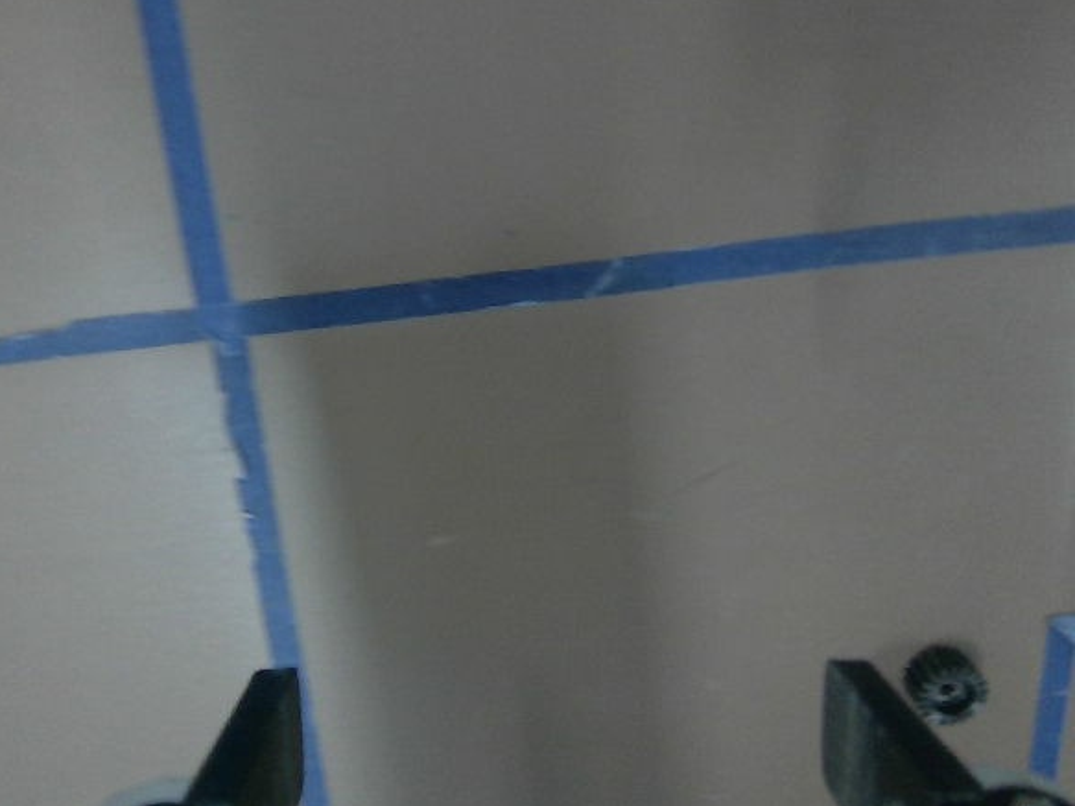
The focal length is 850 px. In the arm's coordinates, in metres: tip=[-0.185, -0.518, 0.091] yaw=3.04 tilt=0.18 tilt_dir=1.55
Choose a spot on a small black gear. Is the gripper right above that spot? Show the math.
Small black gear: at (946, 687)
Where the gripper would land: (527, 467)
Error right in the image ≈ 0.139 m
Error up in the image ≈ -0.083 m
Image right, in the arm's axes = (cos(yaw), sin(yaw)) = (cos(3.04), sin(3.04)) = (-0.995, 0.101)
Image up, in the arm's axes = (-sin(yaw), cos(yaw)) = (-0.101, -0.995)
Move = error right * image right + error up * image up = 0.139 * (-0.995, 0.101) + (-0.083) * (-0.101, -0.995) = (-0.130, 0.097) m
Target = tip + move = (-0.185, -0.518) + (-0.130, 0.097) = (-0.315, -0.421) m
Length of the move = sqrt((-0.130)^2 + 0.097^2) = 0.162 m
Lined up (within 0.02 m)? 0.162 >= 0.02, so no
